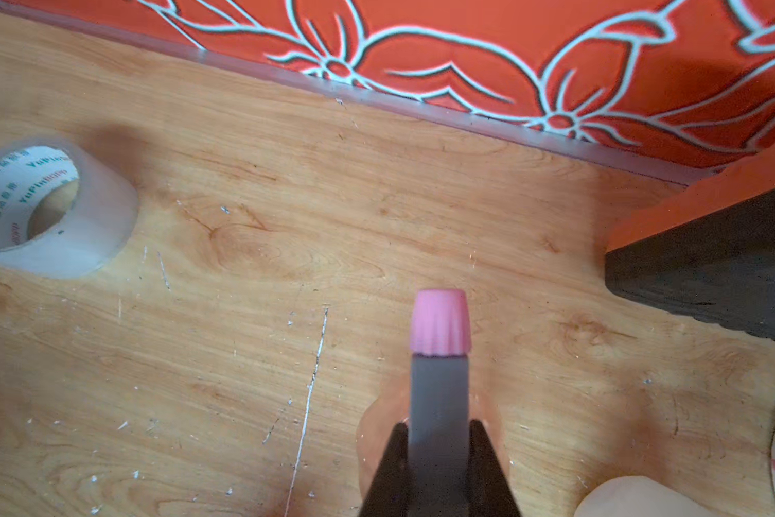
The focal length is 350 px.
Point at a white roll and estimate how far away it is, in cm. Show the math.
Position in the image: (98, 203)
Edge pixels: (31, 271), (61, 139)
Span in the image = √((61 − 31)² + (271 − 139)²) = 135 px
True span ≈ 9.5 cm
Distance = focal length × true span ÷ span in the image = 350 × 9.5 ÷ 135 = 24.6 cm
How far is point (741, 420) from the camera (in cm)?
26.1
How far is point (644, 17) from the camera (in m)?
0.245
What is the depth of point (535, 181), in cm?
32.1
